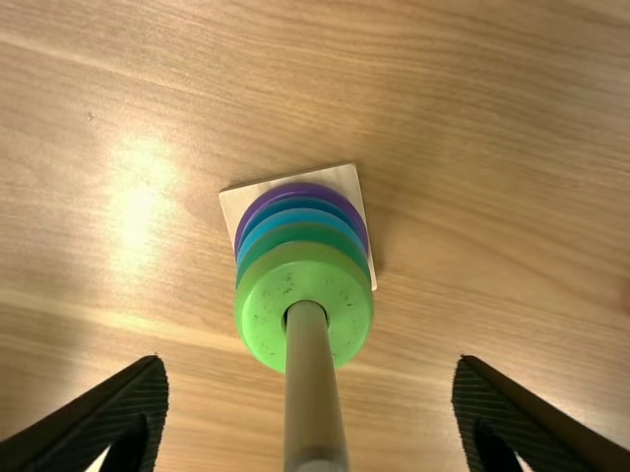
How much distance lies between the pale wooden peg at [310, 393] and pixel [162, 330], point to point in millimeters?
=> 207 mm
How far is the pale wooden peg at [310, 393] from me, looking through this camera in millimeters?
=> 94 mm
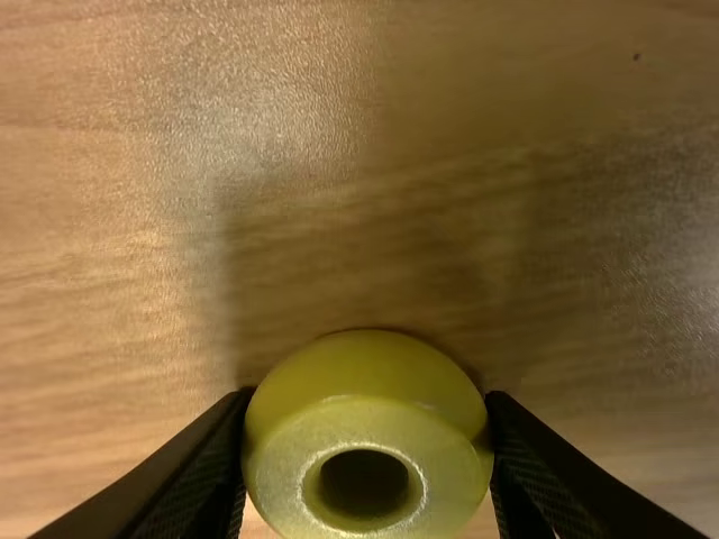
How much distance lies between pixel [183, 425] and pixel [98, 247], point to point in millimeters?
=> 45 mm
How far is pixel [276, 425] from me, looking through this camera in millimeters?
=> 70 mm
